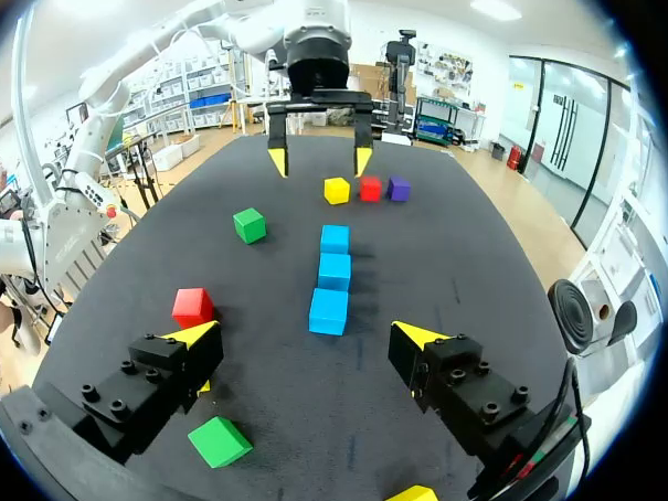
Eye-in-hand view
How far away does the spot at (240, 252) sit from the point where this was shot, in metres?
I'd estimate 0.27 metres.
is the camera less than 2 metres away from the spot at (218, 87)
no
